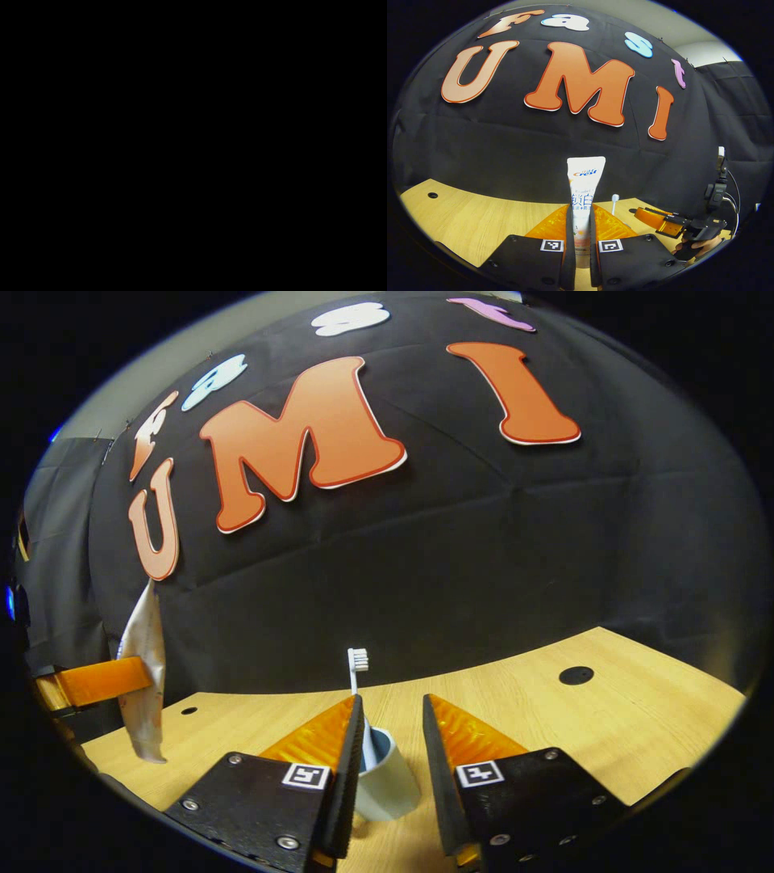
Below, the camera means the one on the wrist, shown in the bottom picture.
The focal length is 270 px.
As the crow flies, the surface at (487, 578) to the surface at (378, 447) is 29.9 cm.
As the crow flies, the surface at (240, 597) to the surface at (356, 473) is 36.6 cm.
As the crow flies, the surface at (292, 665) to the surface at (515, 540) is 52.6 cm.
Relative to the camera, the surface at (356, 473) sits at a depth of 37.8 cm.
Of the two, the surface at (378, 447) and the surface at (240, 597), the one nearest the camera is the surface at (378, 447).
